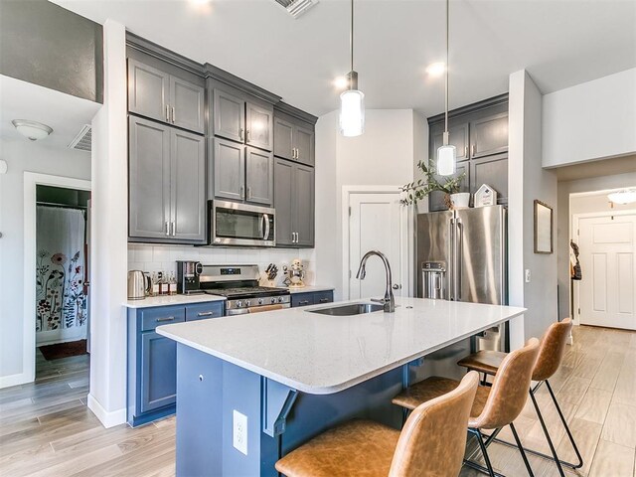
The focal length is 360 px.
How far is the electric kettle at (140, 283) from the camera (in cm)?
280.3
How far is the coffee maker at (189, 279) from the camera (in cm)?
326.2
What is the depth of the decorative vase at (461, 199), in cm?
385.9
